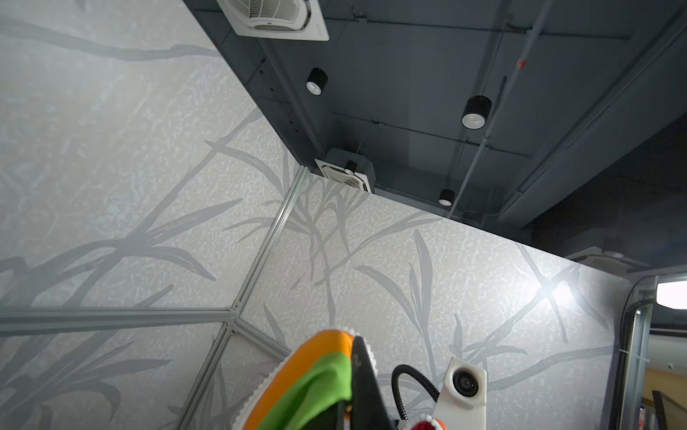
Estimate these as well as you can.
Of point (383, 284) and point (190, 41), the more distant from the viewpoint is point (383, 284).
The Euclidean distance from point (74, 314) to point (454, 18) measures 289 cm.
In this image, the depth of point (454, 18) is roughly 214 cm.
Seen from the camera, point (74, 314) lies at a depth of 43 cm.
Point (595, 346) lies at a distance from point (190, 41) of about 114 cm.
From point (459, 282) to point (416, 401) it is 33 cm.
Point (459, 282) has a depth from the camera of 73 cm.
